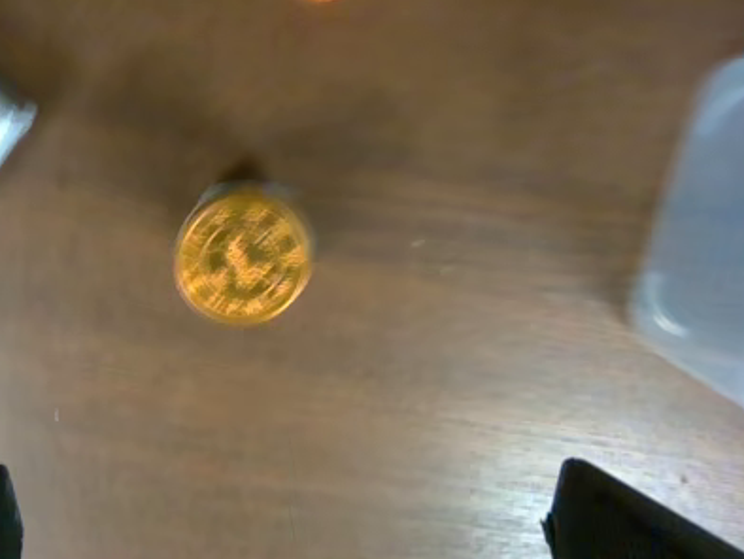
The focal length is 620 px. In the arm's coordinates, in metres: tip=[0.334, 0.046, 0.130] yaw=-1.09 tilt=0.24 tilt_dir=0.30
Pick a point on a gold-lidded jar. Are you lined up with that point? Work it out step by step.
Gold-lidded jar: pixel (246, 257)
Going straight down, the gripper lands at: (274, 324)
Offset right in the picture ~ -0.008 m
Offset up in the picture ~ 0.021 m
Picture right, in the arm's axes = (cos(yaw), sin(yaw)) = (cos(-1.09), sin(-1.09)) = (0.462, -0.887)
Picture up, in the arm's axes = (-sin(yaw), cos(yaw)) = (0.887, 0.462)
Move = offset right * picture right + offset up * picture up = -0.008 * (0.462, -0.887) + 0.021 * (0.887, 0.462) = (0.015, 0.017) m
Goal = tip + move = (0.334, 0.046) + (0.015, 0.017) = (0.349, 0.063) m
Distance to move = sqrt(0.015**2 + 0.017**2) = 0.023 m
Lined up (within 0.02 m)? 0.023 >= 0.02, so no
